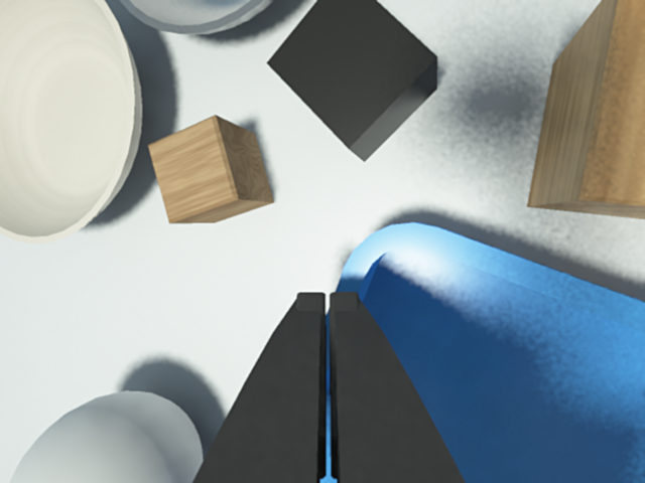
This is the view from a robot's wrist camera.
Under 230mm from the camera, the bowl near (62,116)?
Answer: yes
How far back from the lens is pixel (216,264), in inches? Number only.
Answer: 6.2
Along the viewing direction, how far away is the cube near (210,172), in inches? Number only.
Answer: 4.7
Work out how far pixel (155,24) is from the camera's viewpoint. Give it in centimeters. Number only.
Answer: 12.9
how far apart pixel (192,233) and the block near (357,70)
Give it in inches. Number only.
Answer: 3.9
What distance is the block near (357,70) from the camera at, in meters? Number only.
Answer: 0.107
